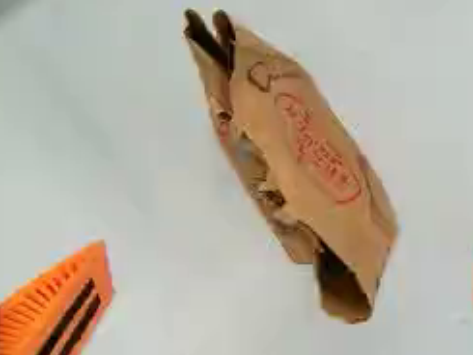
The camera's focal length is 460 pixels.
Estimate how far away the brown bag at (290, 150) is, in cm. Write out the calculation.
Physical span ≈ 33.1 cm
Opposite edges: (216, 34), (377, 286)
Apparent span = √((377 − 216)² + (286 − 34)²) = 299 px
Distance from the camera = focal length × physical span ÷ apparent span = 460 × 33.1 ÷ 299 = 50.9 cm
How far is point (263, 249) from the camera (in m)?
0.774
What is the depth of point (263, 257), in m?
0.772
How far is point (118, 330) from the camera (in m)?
0.756
